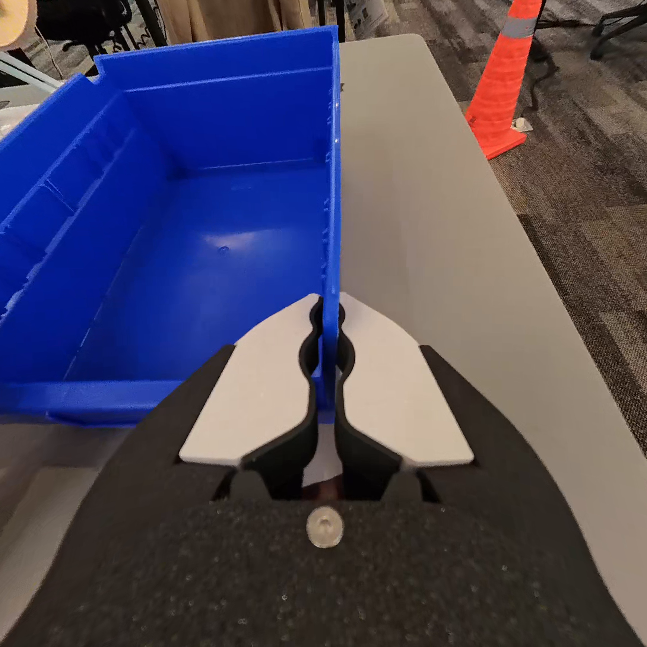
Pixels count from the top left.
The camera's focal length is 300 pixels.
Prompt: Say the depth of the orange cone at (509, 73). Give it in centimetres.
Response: Depth: 121.2cm.

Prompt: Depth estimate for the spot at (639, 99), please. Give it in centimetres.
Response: Its depth is about 153.3cm.

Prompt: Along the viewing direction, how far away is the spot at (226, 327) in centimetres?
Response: Maybe 22.0cm.

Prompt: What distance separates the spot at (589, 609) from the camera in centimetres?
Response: Close to 4.4cm.

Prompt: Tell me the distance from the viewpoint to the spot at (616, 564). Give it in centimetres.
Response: Around 13.2cm.

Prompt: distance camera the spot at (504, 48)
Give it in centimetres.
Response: It's 117.5cm away.

